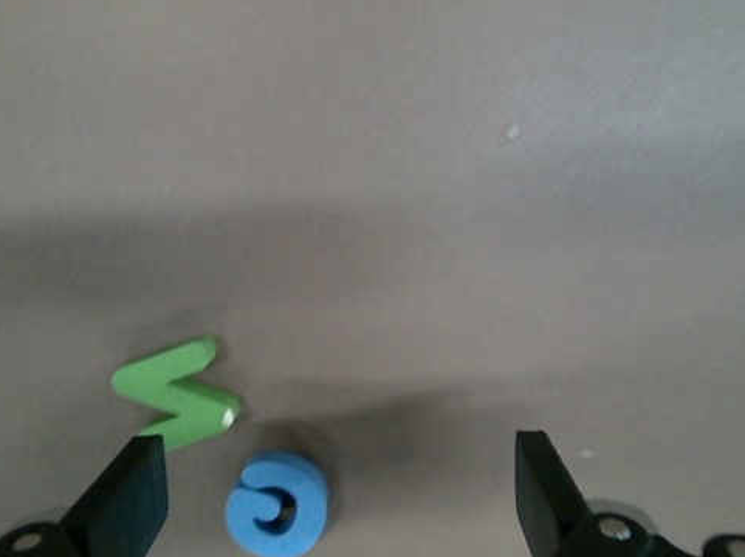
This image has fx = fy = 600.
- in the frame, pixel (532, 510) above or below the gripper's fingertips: below
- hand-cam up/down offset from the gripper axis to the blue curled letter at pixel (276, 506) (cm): 3.0 down
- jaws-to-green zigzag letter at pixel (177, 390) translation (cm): 5.1 to the left, 0.6 up, 2.1 forward
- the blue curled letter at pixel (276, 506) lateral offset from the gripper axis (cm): 2.1 to the left
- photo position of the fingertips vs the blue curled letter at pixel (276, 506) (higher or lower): higher
